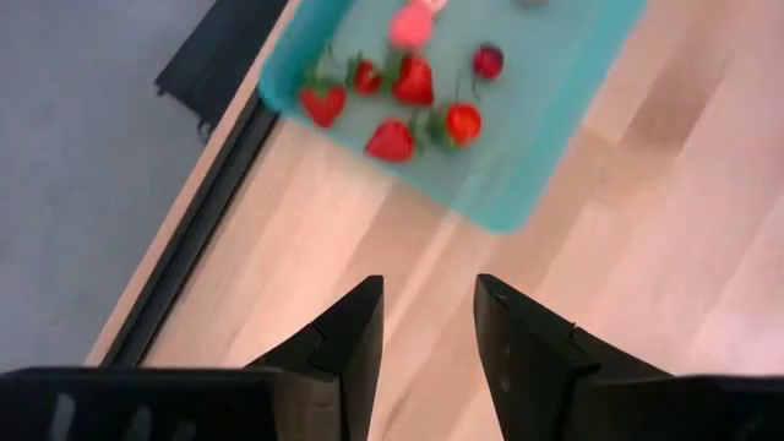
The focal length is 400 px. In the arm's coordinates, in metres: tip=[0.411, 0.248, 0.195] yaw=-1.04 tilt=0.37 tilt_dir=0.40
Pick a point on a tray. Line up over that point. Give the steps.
Tray: pixel (550, 110)
Spot straight below the gripper: (397, 254)
Error right in the picture ≈ 0.121 m
Error up in the picture ≈ 0.112 m
Picture right, in the arm's axes = (cos(yaw), sin(yaw)) = (cos(-1.04), sin(-1.04)) = (0.506, -0.862)
Picture up, in the arm's axes = (-sin(yaw), cos(yaw)) = (0.862, 0.506)
Move = error right × picture right + error up × picture up = 0.121 × (0.506, -0.862) + 0.112 × (0.862, 0.506) = (0.158, -0.048) m
Target = tip + move = (0.411, 0.248) + (0.158, -0.048) = (0.569, 0.200) m
Distance to move = √(0.158² + (-0.048)²) = 0.165 m
Lined up before the move (within 0.02 m)? 0.165 ≥ 0.02, so no
